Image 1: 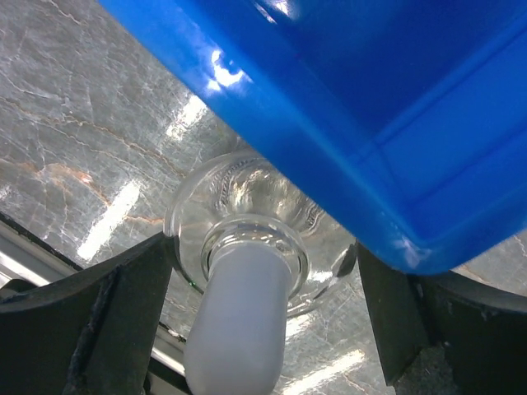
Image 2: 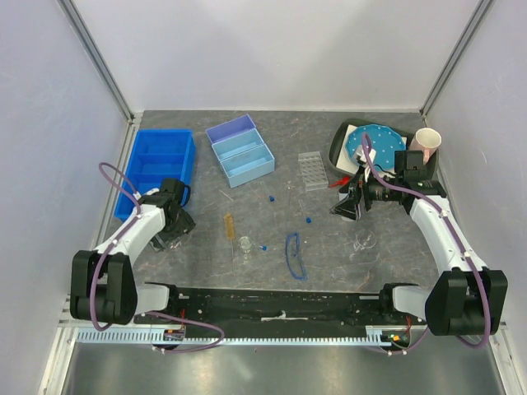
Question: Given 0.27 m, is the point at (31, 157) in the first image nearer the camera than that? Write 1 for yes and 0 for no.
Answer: 1

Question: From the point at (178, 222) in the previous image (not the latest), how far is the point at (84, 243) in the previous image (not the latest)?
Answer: 0.109 m.

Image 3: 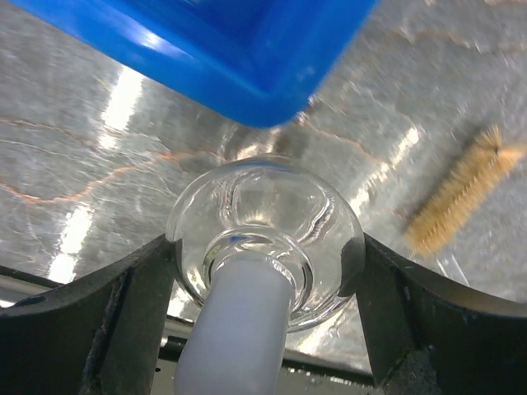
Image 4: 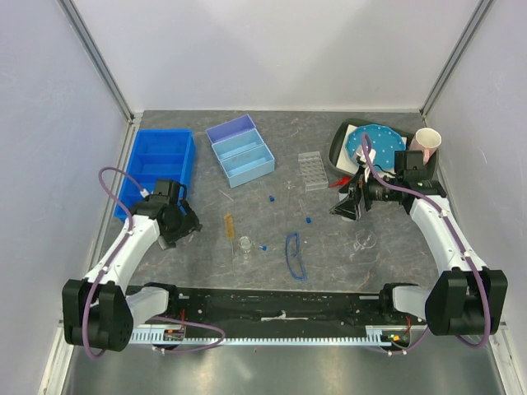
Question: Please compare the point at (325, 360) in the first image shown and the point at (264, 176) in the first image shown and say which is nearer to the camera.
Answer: The point at (264, 176) in the first image shown.

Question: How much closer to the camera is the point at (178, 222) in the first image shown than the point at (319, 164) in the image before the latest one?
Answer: 0.064 m.

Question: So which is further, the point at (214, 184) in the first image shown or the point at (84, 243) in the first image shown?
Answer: The point at (84, 243) in the first image shown.

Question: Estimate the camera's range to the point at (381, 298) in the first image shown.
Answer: 0.118 m.

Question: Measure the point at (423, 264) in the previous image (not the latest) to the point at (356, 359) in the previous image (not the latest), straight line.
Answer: 0.129 m.

